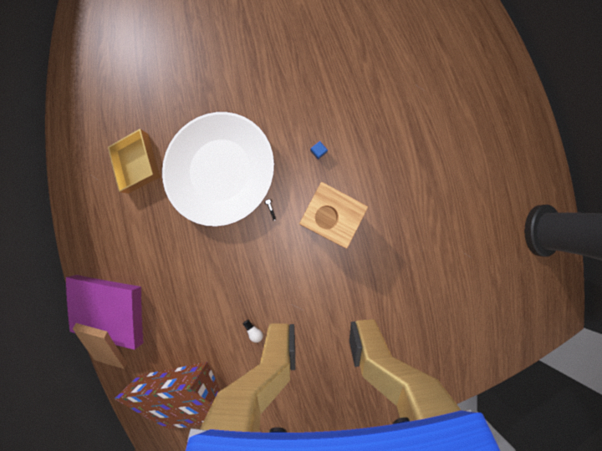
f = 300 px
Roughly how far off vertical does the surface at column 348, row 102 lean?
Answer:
90 deg.
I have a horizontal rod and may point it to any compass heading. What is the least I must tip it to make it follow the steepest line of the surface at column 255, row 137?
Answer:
36 deg.
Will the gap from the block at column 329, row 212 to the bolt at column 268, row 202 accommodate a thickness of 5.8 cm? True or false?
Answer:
False.
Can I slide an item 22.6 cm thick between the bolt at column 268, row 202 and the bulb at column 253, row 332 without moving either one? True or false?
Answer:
False.
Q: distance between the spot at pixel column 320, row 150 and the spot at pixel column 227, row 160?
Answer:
12.8 cm.
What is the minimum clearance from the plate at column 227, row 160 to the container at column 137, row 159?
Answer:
1.4 cm.
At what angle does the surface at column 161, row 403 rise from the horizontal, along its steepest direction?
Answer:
36 deg.
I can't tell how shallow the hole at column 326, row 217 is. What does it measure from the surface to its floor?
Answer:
2.0 cm.
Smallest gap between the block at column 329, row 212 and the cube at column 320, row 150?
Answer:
4.0 cm.
